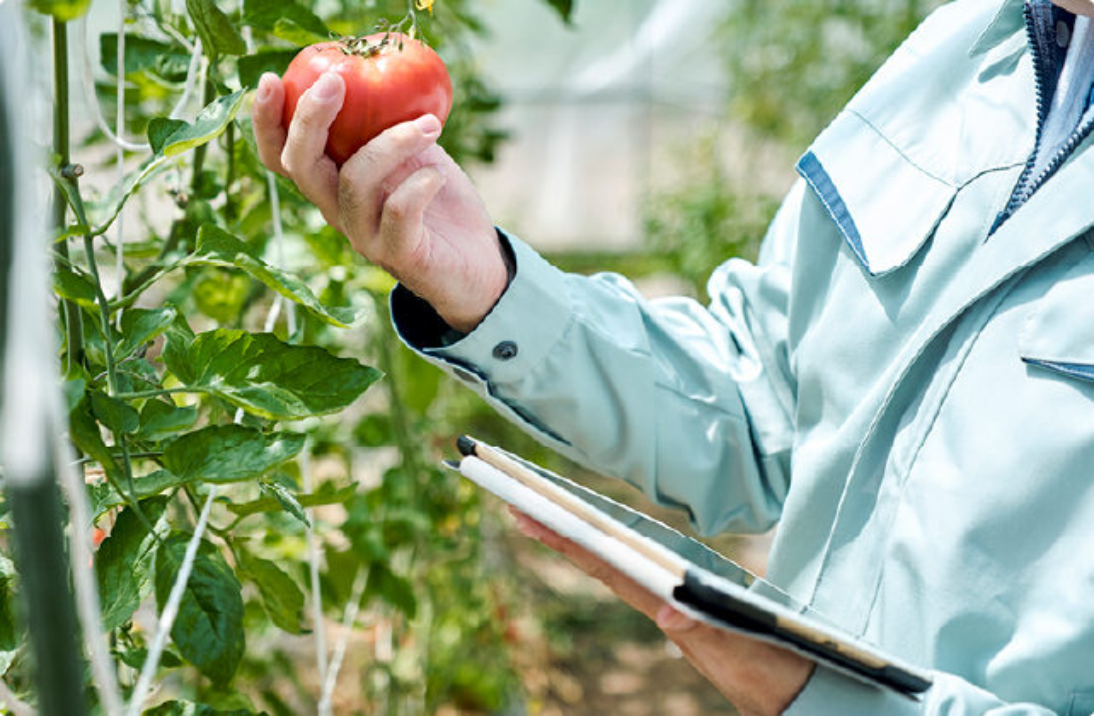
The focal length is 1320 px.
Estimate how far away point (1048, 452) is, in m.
0.69
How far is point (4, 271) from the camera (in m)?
0.40
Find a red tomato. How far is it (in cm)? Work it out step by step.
Pixel: (372, 86)
Edge pixels: (285, 92), (450, 80)
Apparent span = sqrt((450 - 285)^2 + (92 - 80)^2) = 165 px
Physical span ≈ 8.5 cm
Depth = focal length * physical span / apparent span = 1320 * 8.5 / 165 = 68.0 cm
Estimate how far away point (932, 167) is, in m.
0.81
